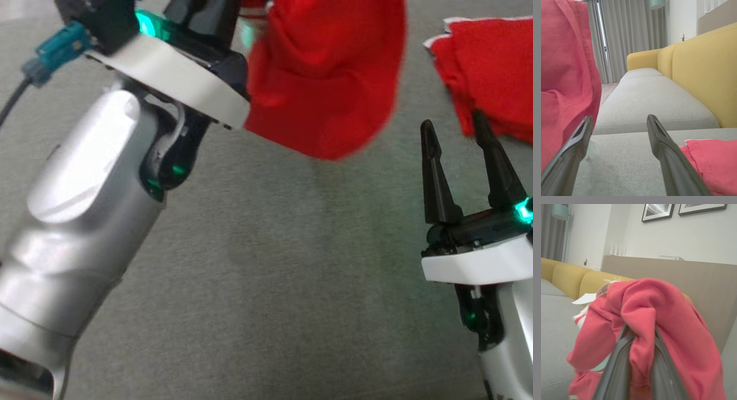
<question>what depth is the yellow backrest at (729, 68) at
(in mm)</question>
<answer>Its depth is about 536 mm.</answer>
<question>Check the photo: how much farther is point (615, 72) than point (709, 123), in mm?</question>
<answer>3045 mm behind.</answer>
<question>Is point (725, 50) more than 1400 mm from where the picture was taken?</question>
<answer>Nope</answer>
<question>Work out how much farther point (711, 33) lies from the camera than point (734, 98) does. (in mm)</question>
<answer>It's 236 mm farther away.</answer>
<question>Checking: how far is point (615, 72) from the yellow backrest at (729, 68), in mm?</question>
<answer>That's roughly 3261 mm.</answer>
